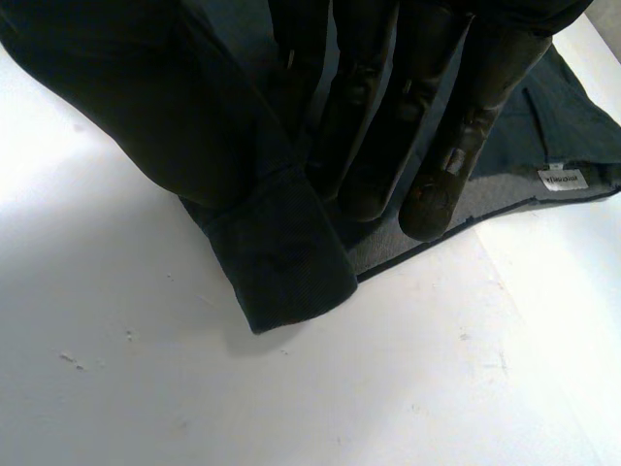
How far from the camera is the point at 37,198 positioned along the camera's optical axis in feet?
0.407

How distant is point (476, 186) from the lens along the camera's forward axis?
0.237m

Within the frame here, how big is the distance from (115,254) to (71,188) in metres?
0.028

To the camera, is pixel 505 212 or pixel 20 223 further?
pixel 505 212

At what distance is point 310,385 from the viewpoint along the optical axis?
0.461 feet

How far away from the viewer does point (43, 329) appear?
11.2cm

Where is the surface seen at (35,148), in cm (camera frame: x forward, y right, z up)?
(13.0, -9.3, 2.8)

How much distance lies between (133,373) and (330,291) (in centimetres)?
6.6

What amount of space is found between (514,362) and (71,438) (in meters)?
0.194

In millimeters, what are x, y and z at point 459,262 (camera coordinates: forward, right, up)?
(204, 82, -18)

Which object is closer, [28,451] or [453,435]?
[28,451]

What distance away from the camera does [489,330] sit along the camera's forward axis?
19.5 centimetres

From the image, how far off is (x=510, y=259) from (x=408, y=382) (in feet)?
0.373

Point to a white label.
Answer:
(563, 179)

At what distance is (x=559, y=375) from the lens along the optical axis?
207mm

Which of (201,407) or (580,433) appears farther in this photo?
(580,433)

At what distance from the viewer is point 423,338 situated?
0.173 metres

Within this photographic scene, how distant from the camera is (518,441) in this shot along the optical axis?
0.575ft
